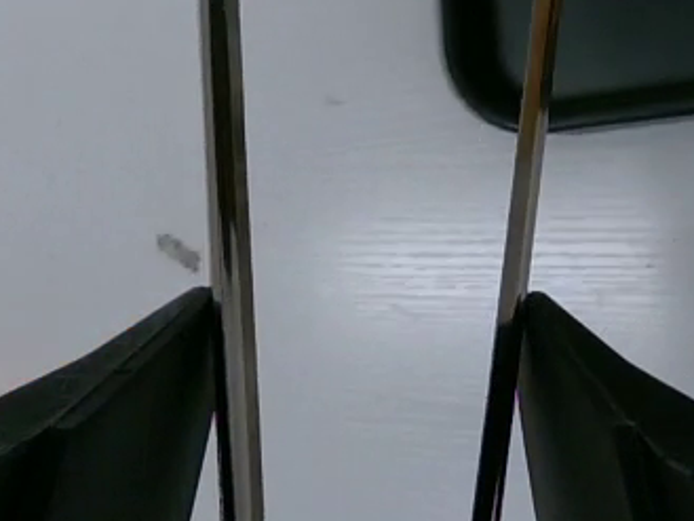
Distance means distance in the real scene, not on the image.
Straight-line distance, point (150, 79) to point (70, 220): 9.4 centimeters.
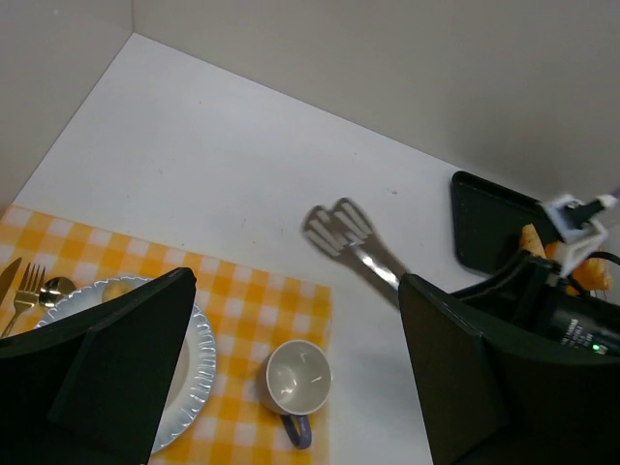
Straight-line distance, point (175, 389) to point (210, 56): 60.3 centimeters.
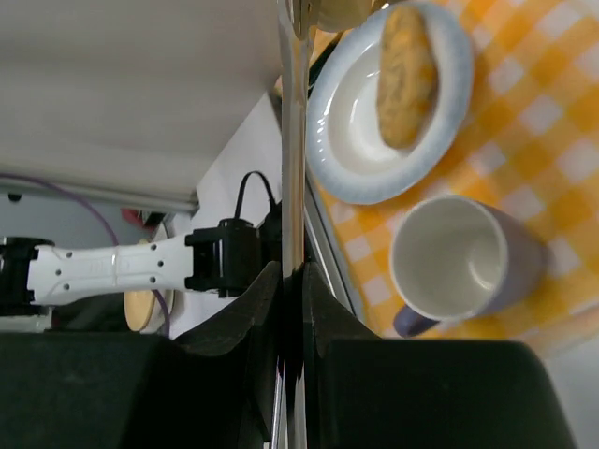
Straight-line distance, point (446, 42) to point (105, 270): 41.4 centimeters.
